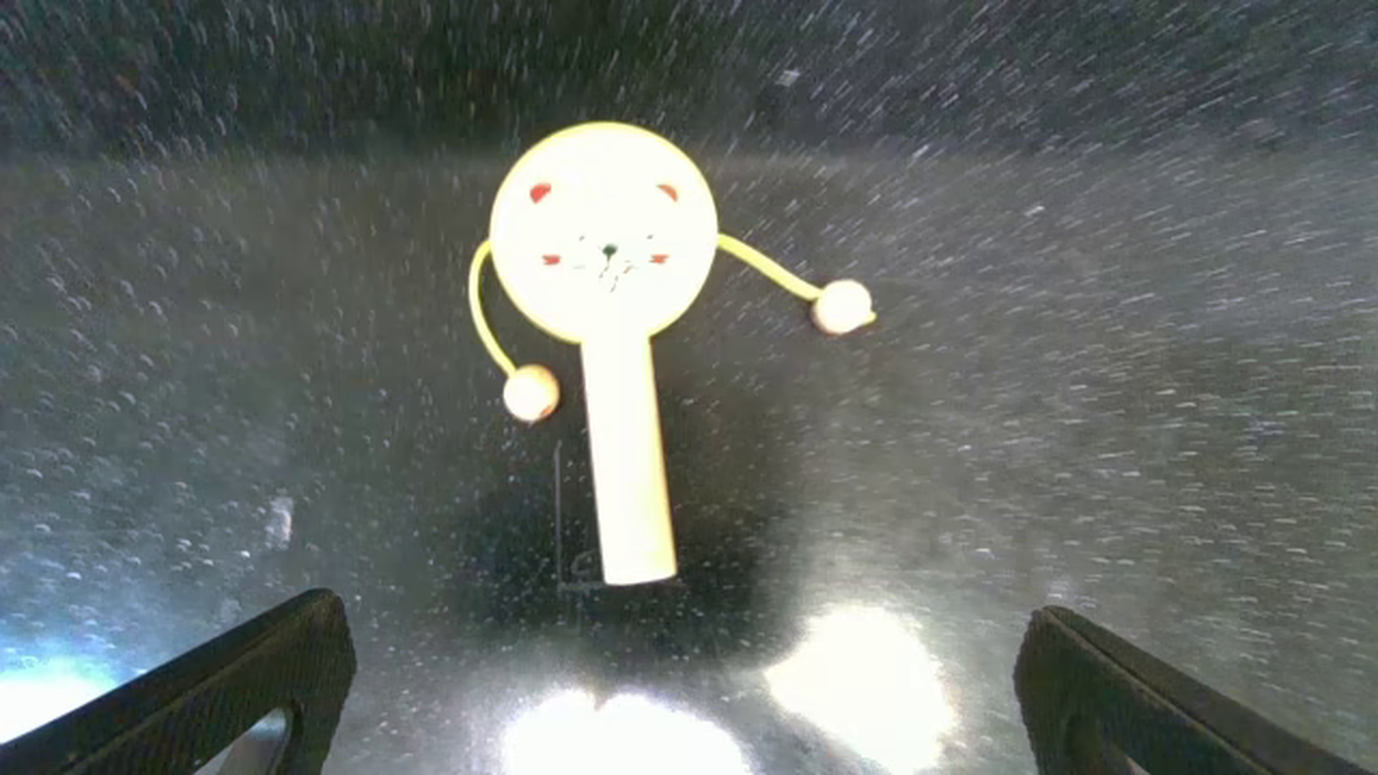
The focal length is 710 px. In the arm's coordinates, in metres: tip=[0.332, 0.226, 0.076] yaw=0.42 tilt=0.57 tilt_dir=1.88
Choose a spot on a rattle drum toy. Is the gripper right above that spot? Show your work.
Rattle drum toy: at (619, 367)
Where the gripper would land: (673, 561)
Error right in the picture ~ -0.012 m
Error up in the picture ~ 0.038 m
Picture right, in the arm's axes = (cos(yaw), sin(yaw)) = (cos(0.42), sin(0.42)) = (0.913, 0.408)
Picture up, in the arm's axes = (-sin(yaw), cos(yaw)) = (-0.408, 0.913)
Move = error right * picture right + error up * picture up = -0.012 * (0.913, 0.408) + 0.038 * (-0.408, 0.913) = (-0.026, 0.030) m
New position = tip + move = (0.332, 0.226) + (-0.026, 0.030) = (0.306, 0.256) m
Length of the move = sqrt((-0.026)**2 + 0.030**2) = 0.040 m
Lined up (within 0.02 m)? 0.040 >= 0.02, so no
